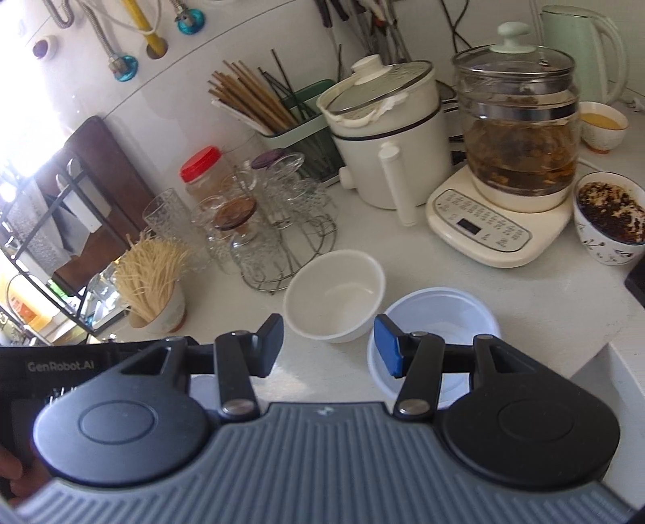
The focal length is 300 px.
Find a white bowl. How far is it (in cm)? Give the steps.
Position in the image: (334, 297)
Opposite edges: (319, 339), (349, 249)
Size in the image = √((349 − 319)² + (339 − 249)²) = 95 px
Real size ≈ 11.3 cm
Distance = focal length × real size / size in the image = 300 × 11.3 / 95 = 35.7 cm
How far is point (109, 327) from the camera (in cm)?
55.7
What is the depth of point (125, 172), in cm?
50.5
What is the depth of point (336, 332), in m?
0.343
